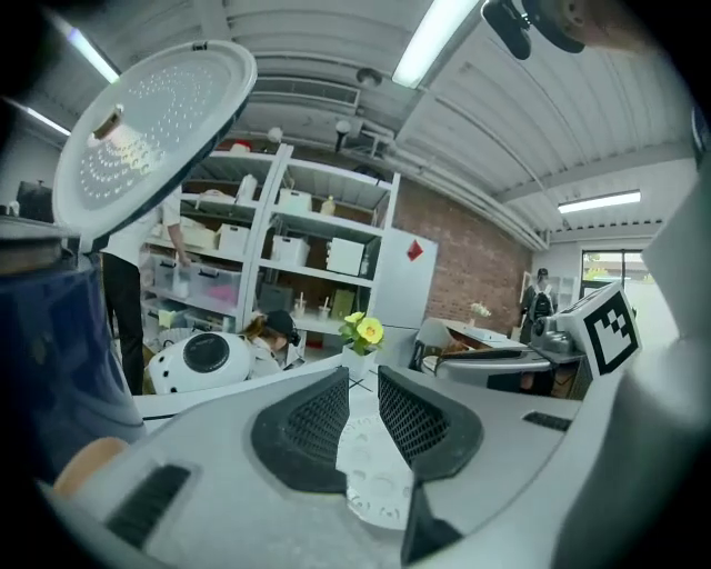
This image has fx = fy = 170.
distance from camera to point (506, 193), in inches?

Around 78.5 inches.

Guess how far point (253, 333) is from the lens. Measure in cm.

73.7 centimeters, roughly.

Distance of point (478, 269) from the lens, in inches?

95.2 inches, roughly.

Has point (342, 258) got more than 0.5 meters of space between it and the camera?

yes

